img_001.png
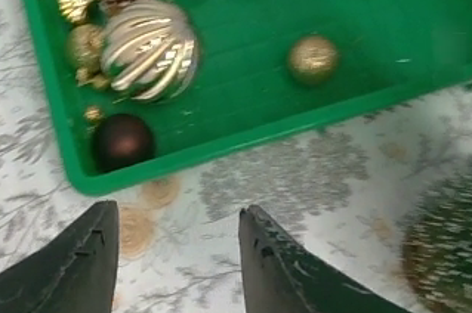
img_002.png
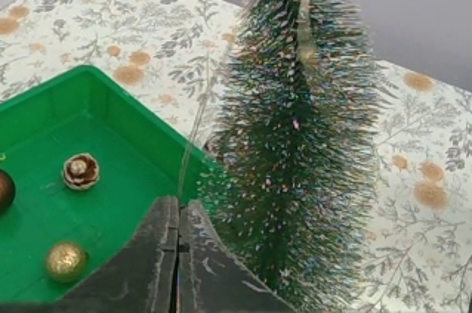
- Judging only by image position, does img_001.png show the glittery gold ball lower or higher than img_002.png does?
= higher
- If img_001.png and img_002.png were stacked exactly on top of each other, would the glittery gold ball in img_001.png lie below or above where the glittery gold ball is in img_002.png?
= above
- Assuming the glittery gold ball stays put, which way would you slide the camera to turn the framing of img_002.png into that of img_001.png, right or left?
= left
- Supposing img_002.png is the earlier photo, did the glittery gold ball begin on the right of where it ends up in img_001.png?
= no
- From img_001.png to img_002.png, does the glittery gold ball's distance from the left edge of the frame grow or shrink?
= shrink
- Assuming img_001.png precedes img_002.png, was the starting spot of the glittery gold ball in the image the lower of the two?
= no
